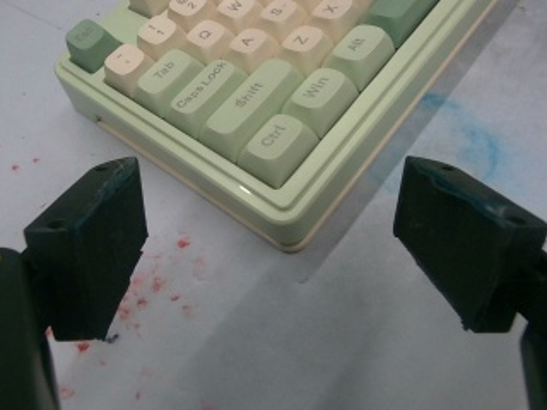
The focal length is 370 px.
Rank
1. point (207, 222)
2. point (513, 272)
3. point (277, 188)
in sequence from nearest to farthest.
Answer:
point (513, 272) < point (277, 188) < point (207, 222)

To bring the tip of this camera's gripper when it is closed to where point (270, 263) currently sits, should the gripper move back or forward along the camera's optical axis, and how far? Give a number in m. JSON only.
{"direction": "forward", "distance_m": 0.022}

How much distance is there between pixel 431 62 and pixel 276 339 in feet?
0.370

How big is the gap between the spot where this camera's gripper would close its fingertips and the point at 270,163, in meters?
0.011

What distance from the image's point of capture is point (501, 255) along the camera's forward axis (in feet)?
0.243

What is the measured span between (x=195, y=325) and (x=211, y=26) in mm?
116

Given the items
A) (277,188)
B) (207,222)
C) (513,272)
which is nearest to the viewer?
(513,272)

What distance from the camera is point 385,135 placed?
13.7cm

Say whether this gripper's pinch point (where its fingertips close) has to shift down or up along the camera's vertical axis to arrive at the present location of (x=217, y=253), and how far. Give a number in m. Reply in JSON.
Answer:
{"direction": "down", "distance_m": 0.022}

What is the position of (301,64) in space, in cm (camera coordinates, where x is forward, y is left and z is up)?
(13.4, -1.0, 5.0)

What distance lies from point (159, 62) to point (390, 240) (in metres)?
0.109

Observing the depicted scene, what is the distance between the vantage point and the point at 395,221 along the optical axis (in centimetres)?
10.8

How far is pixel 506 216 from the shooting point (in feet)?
0.246

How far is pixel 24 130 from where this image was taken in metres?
0.193

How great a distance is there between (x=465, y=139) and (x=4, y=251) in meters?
0.144

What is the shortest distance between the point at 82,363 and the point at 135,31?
139 millimetres

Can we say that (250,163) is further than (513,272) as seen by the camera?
Yes

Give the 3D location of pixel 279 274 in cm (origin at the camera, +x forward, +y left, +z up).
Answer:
(12.7, -0.2, -2.4)

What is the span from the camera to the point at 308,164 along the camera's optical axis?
120mm

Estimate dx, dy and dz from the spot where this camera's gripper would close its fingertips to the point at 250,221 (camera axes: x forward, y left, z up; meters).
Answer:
(0.021, 0.006, -0.010)

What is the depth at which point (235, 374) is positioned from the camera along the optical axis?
0.114m

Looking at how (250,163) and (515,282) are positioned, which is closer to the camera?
(515,282)

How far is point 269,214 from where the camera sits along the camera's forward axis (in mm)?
116

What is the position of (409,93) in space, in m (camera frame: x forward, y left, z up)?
(0.136, -0.049, 0.040)

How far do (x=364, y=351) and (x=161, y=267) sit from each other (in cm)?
7.6

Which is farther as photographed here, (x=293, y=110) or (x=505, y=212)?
(x=293, y=110)

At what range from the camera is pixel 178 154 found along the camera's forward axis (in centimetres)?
13.2
